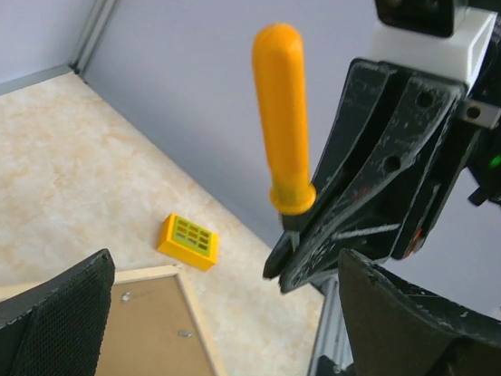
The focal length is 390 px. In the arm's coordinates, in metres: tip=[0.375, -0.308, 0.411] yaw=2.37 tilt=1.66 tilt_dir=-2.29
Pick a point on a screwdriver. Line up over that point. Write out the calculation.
Screwdriver: at (282, 118)
Where the gripper would land: below the picture
Gap right in the picture ≈ -0.010 m
Gap up in the picture ≈ 0.023 m
Picture right, in the arm's axes = (cos(yaw), sin(yaw)) = (cos(2.37), sin(2.37)) = (-0.717, 0.697)
Picture up, in the arm's axes = (-sin(yaw), cos(yaw)) = (-0.697, -0.717)
Move = gap right * picture right + gap up * picture up = -0.010 * (-0.717, 0.697) + 0.023 * (-0.697, -0.717) = (-0.009, -0.023) m
Target = tip + move = (0.375, -0.308) + (-0.009, -0.023) = (0.366, -0.331) m
Distance to move = sqrt((-0.009)^2 + (-0.023)^2) = 0.025 m
Lined up to begin with (within 0.02 m)? 0.025 >= 0.02, so no
